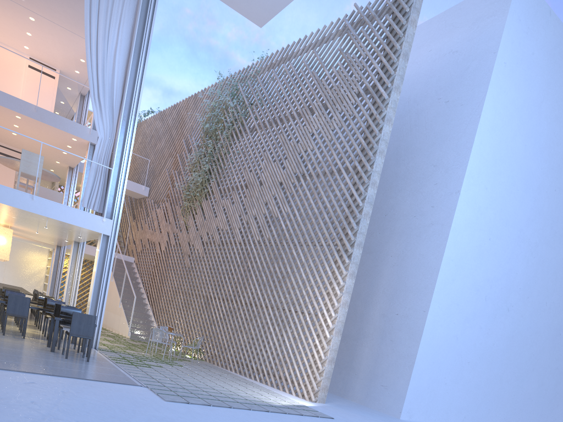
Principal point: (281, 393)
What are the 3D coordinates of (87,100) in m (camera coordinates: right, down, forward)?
(-3.25, -4.91, 7.59)

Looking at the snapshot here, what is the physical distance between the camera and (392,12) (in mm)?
4470

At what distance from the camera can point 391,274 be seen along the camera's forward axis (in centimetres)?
540

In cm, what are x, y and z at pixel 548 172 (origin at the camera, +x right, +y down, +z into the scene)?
(323, -266, 546)

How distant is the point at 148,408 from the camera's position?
9.29 feet

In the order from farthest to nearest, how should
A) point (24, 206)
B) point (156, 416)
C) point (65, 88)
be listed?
point (65, 88), point (24, 206), point (156, 416)

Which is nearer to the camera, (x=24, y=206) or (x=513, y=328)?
(x=24, y=206)

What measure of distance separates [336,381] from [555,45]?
4450 millimetres

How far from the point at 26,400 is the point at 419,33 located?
20.1 feet

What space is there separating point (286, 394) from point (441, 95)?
3785 millimetres

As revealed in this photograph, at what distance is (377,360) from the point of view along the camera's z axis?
17.8 ft

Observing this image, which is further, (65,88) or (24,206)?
(65,88)

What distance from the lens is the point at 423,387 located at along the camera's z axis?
514 cm

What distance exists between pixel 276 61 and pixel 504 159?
10.5 feet

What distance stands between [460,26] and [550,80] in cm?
118

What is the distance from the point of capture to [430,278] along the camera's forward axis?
16.1 ft

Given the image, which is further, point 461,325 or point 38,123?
point 38,123

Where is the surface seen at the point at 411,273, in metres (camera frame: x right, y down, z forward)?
(1.48, -1.36, 5.15)

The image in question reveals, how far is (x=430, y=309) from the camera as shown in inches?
193

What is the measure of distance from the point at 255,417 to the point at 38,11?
5918 mm

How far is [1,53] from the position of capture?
6450 millimetres

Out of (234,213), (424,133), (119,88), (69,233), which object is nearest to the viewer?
(119,88)

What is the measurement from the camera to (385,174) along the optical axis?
5.67 m
